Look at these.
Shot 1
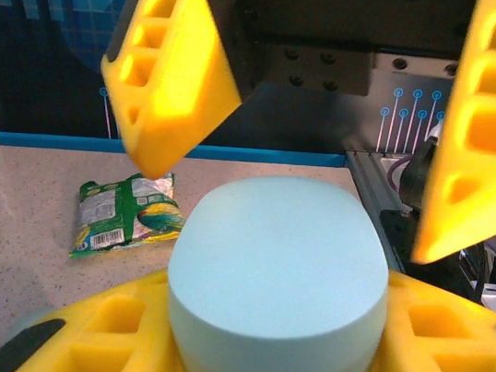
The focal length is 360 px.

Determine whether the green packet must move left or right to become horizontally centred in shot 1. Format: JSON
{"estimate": "right"}

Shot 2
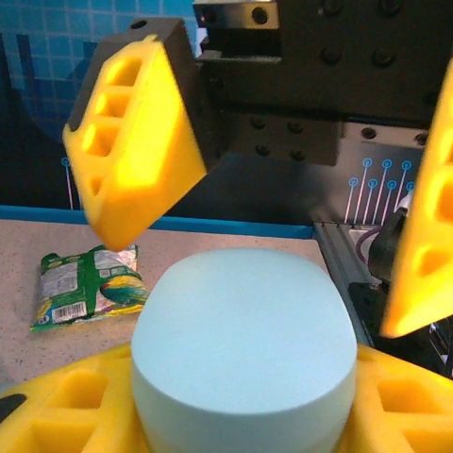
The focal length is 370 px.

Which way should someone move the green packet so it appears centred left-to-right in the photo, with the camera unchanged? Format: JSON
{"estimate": "right"}

